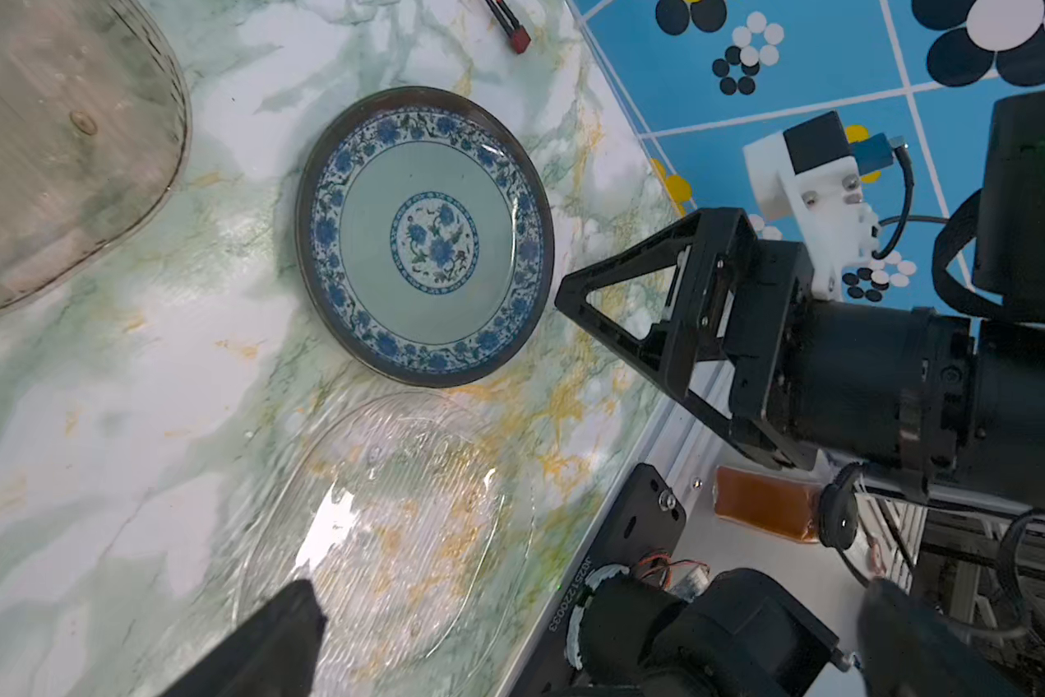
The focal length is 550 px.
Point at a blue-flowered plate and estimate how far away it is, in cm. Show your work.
Location: (423, 228)
Edge pixels: (297, 236), (552, 236)
Size in the image = 552 - 297 = 255 px
True size ≈ 14.7 cm
Distance from the camera = focal length · true size / size in the image = 550 · 14.7 / 255 = 31.7 cm
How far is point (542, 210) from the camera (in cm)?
34.7
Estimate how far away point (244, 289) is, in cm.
24.8
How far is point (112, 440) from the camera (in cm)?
21.5
